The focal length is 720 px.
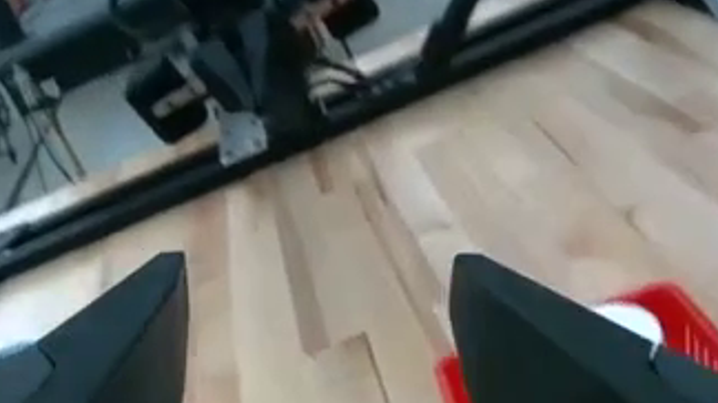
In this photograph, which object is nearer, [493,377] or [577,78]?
[493,377]

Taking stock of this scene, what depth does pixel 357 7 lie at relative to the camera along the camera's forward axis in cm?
53.7

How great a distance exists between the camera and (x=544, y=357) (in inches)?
3.25

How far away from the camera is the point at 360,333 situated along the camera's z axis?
47.1cm

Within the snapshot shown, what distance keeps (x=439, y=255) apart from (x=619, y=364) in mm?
427

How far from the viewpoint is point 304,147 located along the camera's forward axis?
27.37 inches

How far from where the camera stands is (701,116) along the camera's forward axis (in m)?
0.51

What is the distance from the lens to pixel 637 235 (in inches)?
17.77

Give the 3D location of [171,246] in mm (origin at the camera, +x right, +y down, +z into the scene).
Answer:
(-175, 42, 654)

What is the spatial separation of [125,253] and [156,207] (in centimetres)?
6.0

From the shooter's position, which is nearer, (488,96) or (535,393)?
(535,393)

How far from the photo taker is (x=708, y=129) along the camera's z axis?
1.626ft

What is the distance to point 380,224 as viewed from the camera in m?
0.56

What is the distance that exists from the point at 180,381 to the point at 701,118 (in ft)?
1.59

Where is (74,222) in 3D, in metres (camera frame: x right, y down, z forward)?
(-0.302, 0.023, 0.729)

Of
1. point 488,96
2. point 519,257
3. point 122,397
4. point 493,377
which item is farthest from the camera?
point 488,96

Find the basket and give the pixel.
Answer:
[696, 335]

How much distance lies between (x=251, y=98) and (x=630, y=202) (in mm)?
259
